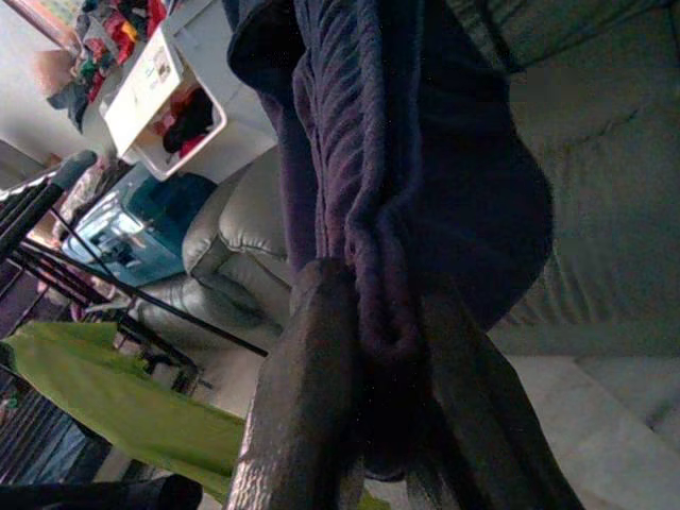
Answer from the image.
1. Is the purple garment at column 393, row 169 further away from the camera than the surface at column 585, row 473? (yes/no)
no
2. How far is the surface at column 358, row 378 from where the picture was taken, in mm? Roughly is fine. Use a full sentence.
By my estimate, the surface at column 358, row 378 is 61 mm from the camera.
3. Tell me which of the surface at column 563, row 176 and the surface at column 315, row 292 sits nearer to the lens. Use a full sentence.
Of the surface at column 563, row 176 and the surface at column 315, row 292, the camera is closer to the surface at column 315, row 292.
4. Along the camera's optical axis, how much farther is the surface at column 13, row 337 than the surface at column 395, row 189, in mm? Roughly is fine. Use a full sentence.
Behind the surface at column 395, row 189, at a greater camera distance, sits the surface at column 13, row 337, by 395 mm.
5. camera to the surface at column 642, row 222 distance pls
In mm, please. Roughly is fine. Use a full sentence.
The surface at column 642, row 222 has a depth from the camera of 444 mm.
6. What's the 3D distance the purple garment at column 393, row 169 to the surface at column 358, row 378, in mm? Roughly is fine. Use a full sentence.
The straight-line distance between the purple garment at column 393, row 169 and the surface at column 358, row 378 is 51 mm.
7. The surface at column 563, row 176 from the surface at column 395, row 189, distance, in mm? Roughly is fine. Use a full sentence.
The vector from the surface at column 563, row 176 to the surface at column 395, row 189 has a length of 502 mm.
